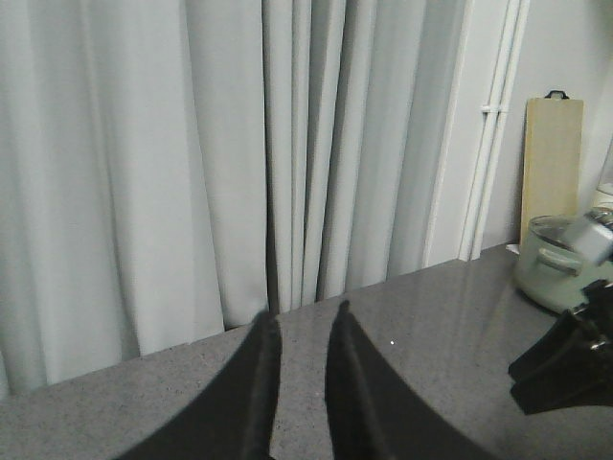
Out of point (417, 161) and point (311, 136), which is closer in? Point (311, 136).
Point (481, 293) and point (461, 154): distance? (Unit: cm) 28.6cm.
camera to point (461, 154) longer than camera to point (445, 18)? Yes.
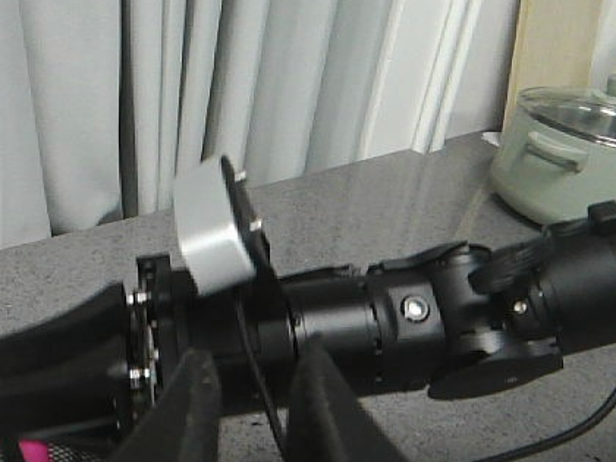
Out of point (382, 62) and point (66, 24), which is closer in? Point (66, 24).
Point (558, 317) and point (596, 157): distance? (Unit: cm) 56.1cm.
camera to point (558, 317) longer than camera to point (596, 157)? No.
